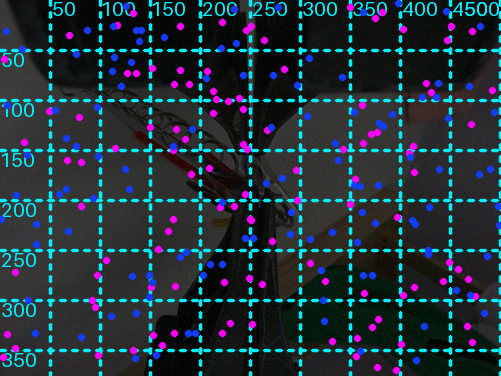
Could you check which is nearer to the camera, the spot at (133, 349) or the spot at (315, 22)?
The spot at (315, 22) sits closer.

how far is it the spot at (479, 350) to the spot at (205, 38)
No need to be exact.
Roughly 48cm.

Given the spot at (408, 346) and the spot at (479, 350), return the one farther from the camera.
My answer is the spot at (408, 346).

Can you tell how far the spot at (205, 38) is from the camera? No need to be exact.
I'd say 3cm.

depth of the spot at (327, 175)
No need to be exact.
Roughly 48cm from the viewpoint.

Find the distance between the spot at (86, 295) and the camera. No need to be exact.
The camera is 33cm from the spot at (86, 295).

